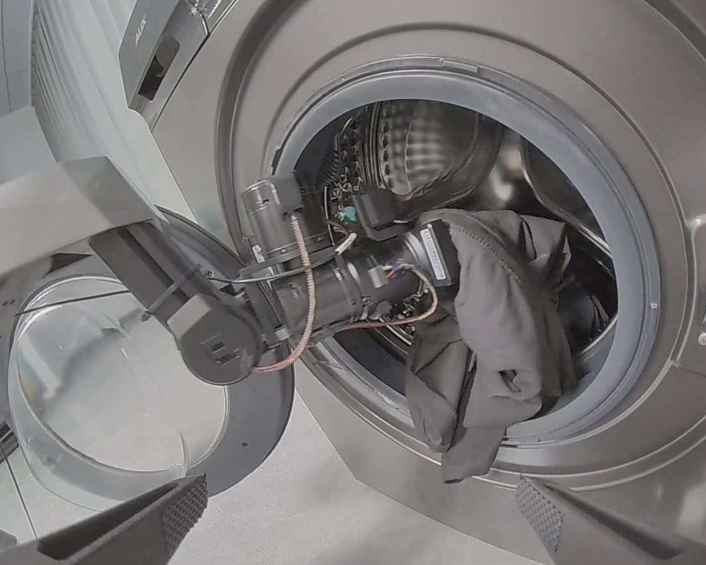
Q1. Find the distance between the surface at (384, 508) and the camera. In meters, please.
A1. 0.551 m

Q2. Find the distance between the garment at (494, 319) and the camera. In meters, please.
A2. 0.226 m

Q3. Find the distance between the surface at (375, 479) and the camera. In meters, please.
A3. 0.543 m

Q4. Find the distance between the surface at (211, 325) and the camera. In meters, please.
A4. 0.208 m

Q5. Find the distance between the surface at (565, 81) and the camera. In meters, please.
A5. 0.123 m

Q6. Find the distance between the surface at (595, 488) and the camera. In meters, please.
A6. 0.215 m

